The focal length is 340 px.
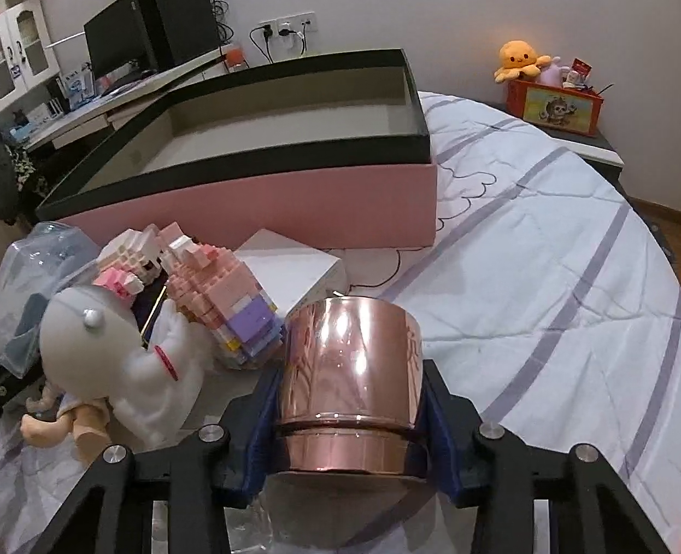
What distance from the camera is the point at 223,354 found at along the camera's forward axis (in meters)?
0.118

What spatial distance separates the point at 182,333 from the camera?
0.107 m

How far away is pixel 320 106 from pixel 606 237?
28.9cm

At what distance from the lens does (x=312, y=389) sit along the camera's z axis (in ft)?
0.287

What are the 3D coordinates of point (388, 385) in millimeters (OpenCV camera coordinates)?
(13, 29, 87)

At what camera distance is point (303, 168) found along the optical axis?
142 millimetres

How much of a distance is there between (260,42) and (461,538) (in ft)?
5.074

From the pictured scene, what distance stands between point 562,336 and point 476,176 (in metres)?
0.123

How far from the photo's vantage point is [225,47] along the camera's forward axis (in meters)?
1.098

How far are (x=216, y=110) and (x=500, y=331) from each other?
0.369 meters

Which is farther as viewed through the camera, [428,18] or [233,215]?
[428,18]

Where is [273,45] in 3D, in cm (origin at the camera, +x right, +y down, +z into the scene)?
(-28.1, -95.7, 113.6)

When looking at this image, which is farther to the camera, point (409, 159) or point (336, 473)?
point (409, 159)

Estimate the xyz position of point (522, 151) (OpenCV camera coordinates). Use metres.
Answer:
(0.137, -0.096, 0.217)

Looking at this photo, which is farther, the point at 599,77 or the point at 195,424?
the point at 599,77

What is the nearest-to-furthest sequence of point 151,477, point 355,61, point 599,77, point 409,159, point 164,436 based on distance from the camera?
point 151,477
point 164,436
point 409,159
point 355,61
point 599,77

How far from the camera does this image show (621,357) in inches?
4.04

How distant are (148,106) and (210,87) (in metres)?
0.075

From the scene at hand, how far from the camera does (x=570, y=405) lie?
9.7cm

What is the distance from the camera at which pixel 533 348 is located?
4.57 inches

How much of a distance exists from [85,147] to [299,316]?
81.44 inches

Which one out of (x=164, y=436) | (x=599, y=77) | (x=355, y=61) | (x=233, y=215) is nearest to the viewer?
(x=164, y=436)

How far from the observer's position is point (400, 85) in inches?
11.71
